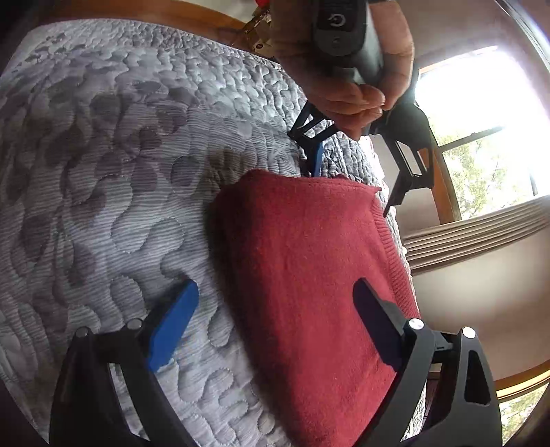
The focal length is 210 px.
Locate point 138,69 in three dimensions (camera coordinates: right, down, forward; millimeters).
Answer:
(-108, -123, 103)

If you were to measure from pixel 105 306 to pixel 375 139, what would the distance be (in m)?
1.964

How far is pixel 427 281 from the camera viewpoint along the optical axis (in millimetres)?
1439

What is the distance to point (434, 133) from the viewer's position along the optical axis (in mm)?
1326

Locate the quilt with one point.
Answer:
(120,171)

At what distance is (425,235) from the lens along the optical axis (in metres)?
1.347

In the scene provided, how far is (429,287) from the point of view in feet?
4.708

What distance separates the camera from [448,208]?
129.4cm

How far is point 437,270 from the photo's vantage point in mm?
1316

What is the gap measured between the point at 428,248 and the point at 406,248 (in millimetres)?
187

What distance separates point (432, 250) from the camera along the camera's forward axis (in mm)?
1321

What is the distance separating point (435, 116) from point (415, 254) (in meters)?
1.227

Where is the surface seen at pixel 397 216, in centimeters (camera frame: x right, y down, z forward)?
(104.7, -8.2, 161.3)

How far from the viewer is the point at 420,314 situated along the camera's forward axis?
1.532 metres

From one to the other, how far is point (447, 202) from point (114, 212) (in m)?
1.913
